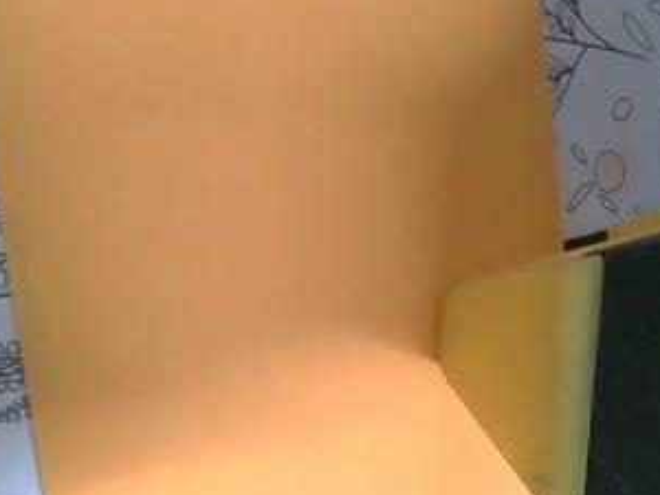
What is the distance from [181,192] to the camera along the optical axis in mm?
133

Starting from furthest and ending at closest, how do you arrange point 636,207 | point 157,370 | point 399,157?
point 636,207 → point 399,157 → point 157,370

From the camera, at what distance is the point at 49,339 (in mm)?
122

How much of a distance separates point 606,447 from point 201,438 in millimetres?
60

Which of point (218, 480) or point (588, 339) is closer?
point (588, 339)

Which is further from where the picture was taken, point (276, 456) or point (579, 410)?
point (276, 456)

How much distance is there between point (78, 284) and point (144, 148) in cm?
2.3

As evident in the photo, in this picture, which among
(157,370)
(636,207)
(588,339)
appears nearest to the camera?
(588,339)

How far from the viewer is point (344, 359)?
148 millimetres

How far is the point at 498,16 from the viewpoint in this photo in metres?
0.166

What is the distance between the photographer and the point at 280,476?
0.141m

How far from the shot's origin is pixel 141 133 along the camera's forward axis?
0.425 feet

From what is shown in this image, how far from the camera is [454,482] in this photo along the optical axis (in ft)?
0.527

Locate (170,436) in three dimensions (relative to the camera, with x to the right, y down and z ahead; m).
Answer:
(-0.025, 0.030, 0.132)

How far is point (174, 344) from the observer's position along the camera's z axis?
13.2 cm

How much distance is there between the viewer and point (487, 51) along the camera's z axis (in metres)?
0.165

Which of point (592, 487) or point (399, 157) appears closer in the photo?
point (592, 487)

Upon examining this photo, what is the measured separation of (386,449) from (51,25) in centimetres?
9.0

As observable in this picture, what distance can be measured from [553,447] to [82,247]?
0.071m

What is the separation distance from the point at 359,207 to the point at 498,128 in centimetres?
3.5

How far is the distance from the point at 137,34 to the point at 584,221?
0.100 metres

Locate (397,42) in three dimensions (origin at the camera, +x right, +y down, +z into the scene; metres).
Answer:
(0.011, -0.036, 0.154)

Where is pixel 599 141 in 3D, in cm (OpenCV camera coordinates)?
(5.5, -2.2, 18.4)
